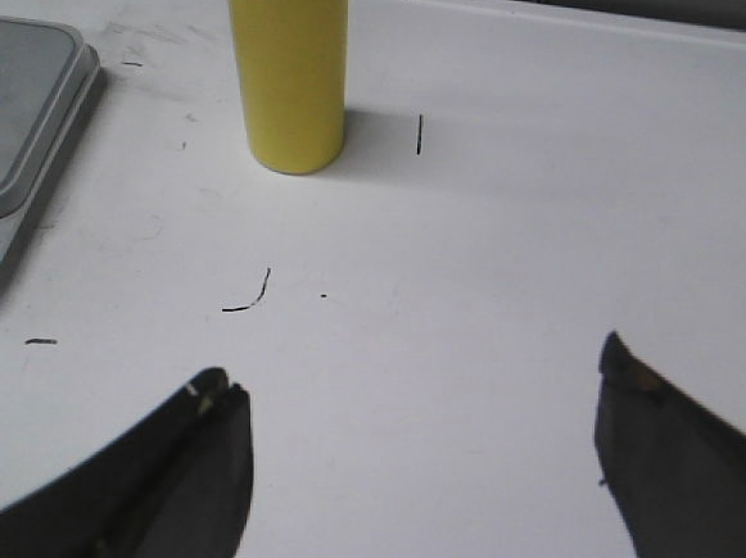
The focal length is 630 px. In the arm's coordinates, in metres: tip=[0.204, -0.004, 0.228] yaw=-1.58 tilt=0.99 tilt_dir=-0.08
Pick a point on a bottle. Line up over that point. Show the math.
Bottle: pixel (289, 50)
Where the gripper would land: below the image
Gap right in the image ≈ -0.055 m
Gap up in the image ≈ 0.227 m
Image right, in the arm's axes = (cos(yaw), sin(yaw)) = (cos(-1.58), sin(-1.58)) = (-0.009, -1.000)
Image up, in the arm's axes = (-sin(yaw), cos(yaw)) = (1.000, -0.009)
Move = gap right · image right + gap up · image up = -0.055 · (-0.009, -1.000) + 0.227 · (1.000, -0.009) = (0.227, 0.053) m
Target = tip + move = (0.204, -0.004) + (0.227, 0.053) = (0.431, 0.049) m
Length of the move = √(0.227² + 0.053²) = 0.233 m
Lined up to begin with (within 0.02 m)? 0.233 ≥ 0.02, so no
